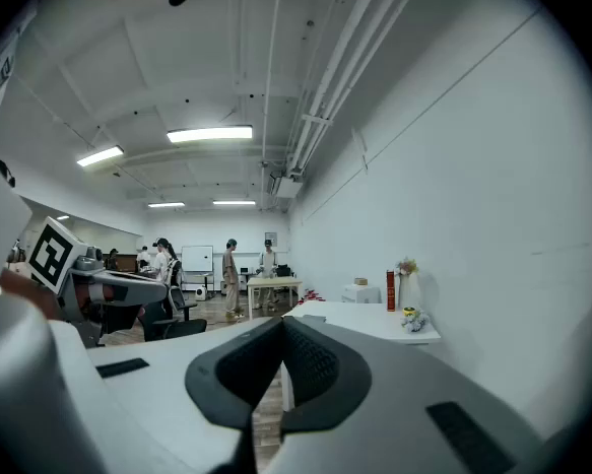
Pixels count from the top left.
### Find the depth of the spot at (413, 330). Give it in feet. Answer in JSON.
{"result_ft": 2}

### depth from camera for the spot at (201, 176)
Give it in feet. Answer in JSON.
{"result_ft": 12}

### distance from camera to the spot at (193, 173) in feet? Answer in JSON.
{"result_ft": 11}

